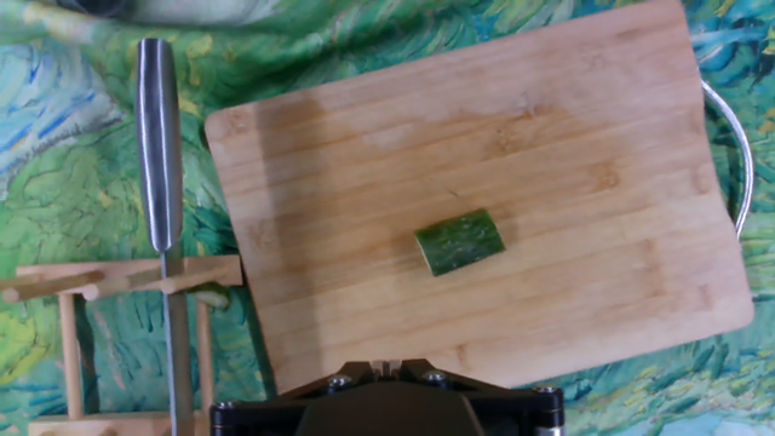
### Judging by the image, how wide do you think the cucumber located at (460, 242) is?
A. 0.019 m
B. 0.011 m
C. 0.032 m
C. 0.032 m

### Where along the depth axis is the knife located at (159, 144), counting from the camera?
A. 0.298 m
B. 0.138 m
A. 0.298 m

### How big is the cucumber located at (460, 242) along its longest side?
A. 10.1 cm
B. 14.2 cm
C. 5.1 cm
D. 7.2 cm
C. 5.1 cm

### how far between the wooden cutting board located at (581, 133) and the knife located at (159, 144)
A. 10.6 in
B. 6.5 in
A. 10.6 in

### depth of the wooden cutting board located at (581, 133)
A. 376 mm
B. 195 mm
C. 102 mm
A. 376 mm

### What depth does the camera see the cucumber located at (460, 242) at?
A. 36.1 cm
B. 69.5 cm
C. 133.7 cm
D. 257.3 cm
A. 36.1 cm

